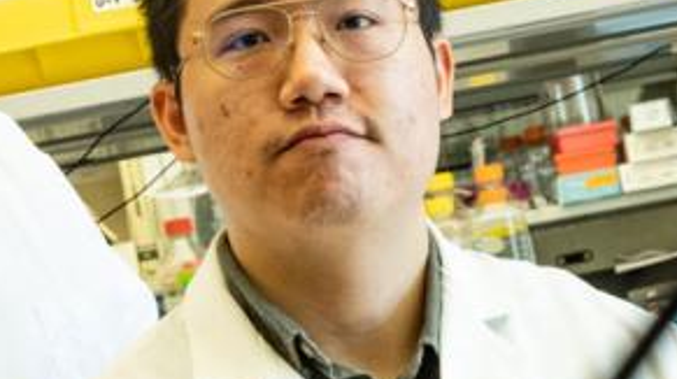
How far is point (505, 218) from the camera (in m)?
2.619
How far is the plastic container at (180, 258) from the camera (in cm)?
259.2
